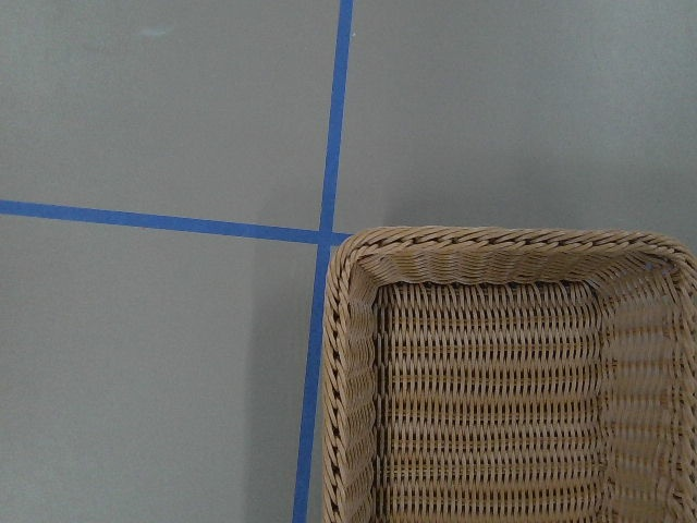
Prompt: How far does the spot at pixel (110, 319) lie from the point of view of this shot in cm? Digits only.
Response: 36.9

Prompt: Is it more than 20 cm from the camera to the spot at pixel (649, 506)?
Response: Yes

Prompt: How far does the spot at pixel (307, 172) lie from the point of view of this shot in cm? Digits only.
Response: 38.4

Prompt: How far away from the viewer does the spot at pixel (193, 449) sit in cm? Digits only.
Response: 36.6

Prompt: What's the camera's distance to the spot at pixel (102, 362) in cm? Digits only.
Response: 36.6

